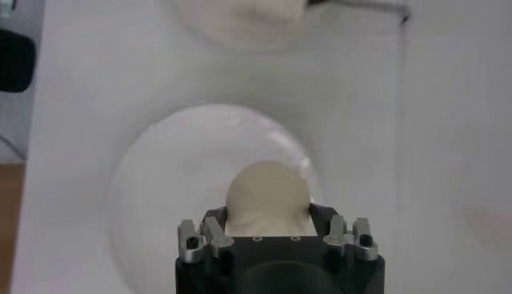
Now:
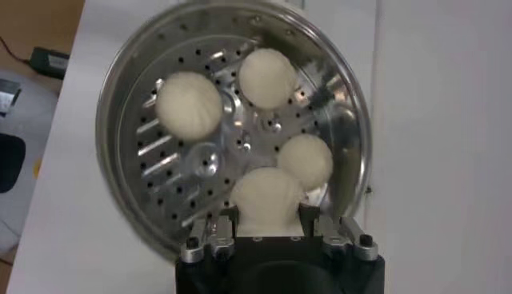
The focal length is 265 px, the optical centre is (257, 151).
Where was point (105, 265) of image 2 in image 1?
[132, 75]
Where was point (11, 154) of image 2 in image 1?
[21, 53]
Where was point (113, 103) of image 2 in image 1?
out of view
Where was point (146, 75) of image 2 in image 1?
out of view
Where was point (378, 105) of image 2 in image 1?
out of view
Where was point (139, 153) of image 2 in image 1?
out of view
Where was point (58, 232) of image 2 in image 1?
[80, 37]
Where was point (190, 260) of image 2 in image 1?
on the gripper
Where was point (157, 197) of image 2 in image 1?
out of view
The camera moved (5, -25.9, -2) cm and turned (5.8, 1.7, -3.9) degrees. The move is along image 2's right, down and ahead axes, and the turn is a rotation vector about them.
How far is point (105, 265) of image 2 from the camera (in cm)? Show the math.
In image 1: (132, 75)
Lens distortion: small
Without the rotation = (132, 75) rotated by (-5.8, -1.7, 3.9) degrees = (130, 94)
Shift in y = 94 − 265 = -171 px
Pixels from centre = 94 − 151 = -57 px
Depth = (focal length × move down − pixels from centre × move ahead) ÷ shift = (265 × (-25.9) − (-57) × (-2)) ÷ (-171) = (-6863.5 − 114) ÷ (-171) = -6977.5 ÷ (-171) = 40.8 cm
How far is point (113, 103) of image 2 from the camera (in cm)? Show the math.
In image 1: out of view, so can't triangulate
Estimated depth ≈ 25.2 cm
